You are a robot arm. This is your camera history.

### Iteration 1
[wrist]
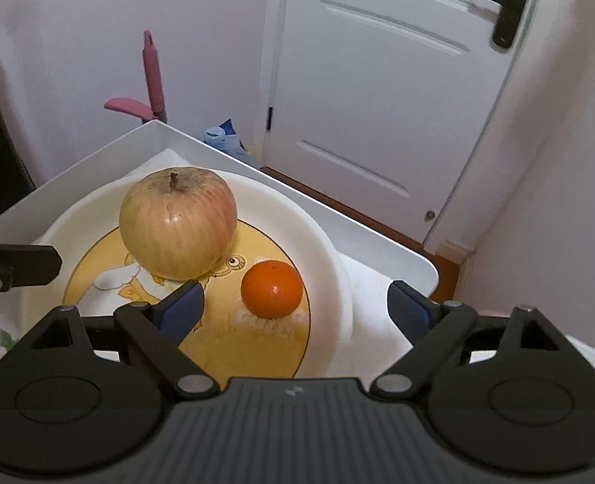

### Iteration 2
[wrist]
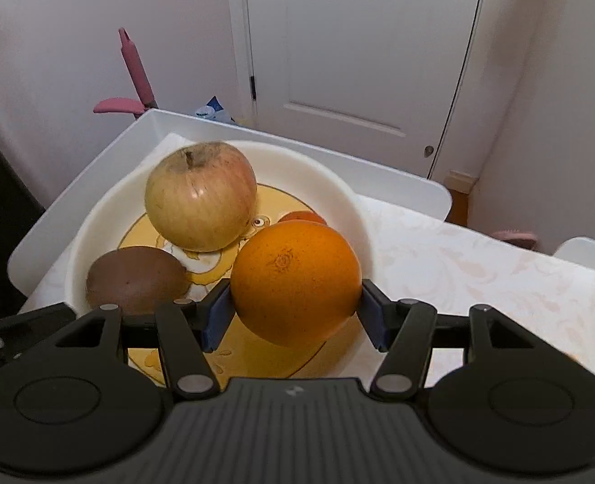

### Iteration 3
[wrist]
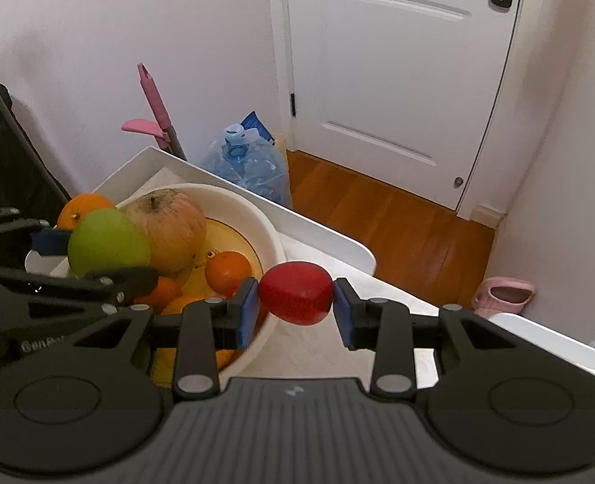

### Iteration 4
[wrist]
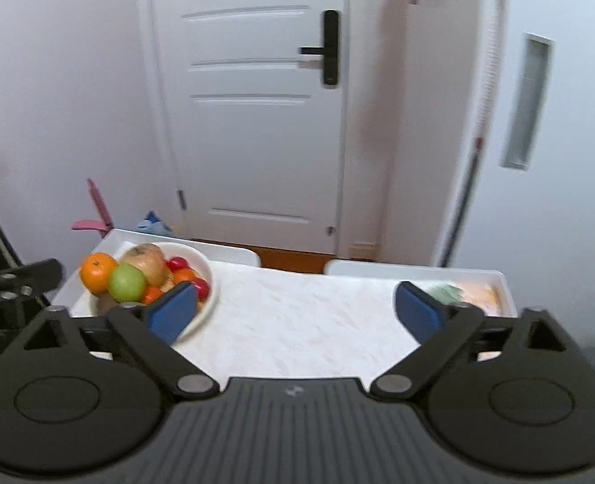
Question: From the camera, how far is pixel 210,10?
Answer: The z-distance from the camera to pixel 210,10 is 100.1 centimetres.

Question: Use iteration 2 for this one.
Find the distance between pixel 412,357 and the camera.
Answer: Seen from the camera, pixel 412,357 lies at a depth of 7.0 centimetres.

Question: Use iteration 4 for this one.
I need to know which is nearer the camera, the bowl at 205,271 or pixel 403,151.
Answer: In the depth comparison of the bowl at 205,271 and pixel 403,151, the closer one is the bowl at 205,271.

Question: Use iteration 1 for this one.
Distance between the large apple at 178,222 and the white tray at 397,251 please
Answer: Going straight from the large apple at 178,222 to the white tray at 397,251 covers 14.0 centimetres.

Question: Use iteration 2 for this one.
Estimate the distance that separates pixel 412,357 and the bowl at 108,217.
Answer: distance from pixel 412,357 to the bowl at 108,217 is roughly 22.2 centimetres

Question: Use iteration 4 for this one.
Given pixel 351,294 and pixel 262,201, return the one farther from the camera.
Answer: Between pixel 351,294 and pixel 262,201, the greater distance from the camera belongs to pixel 262,201.

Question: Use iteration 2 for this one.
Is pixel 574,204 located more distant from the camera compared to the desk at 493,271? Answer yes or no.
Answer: yes

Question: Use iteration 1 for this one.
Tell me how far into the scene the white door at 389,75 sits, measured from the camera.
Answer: From the lens, the white door at 389,75 is about 93.8 centimetres away.

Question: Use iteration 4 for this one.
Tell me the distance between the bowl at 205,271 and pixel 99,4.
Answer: From the bowl at 205,271 to pixel 99,4 it is 103.6 centimetres.

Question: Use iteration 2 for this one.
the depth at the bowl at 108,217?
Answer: From where the picture was taken, the bowl at 108,217 is about 21.6 centimetres away.

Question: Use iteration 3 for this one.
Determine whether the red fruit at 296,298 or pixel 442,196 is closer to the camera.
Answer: Of the red fruit at 296,298 and pixel 442,196, the shallower in depth is the red fruit at 296,298.

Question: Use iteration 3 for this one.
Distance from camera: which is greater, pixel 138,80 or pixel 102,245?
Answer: Comparing pixel 102,245 and pixel 138,80, the more distant object is pixel 138,80.

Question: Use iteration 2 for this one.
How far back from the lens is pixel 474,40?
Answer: Seen from the camera, pixel 474,40 lies at a depth of 76.8 centimetres.

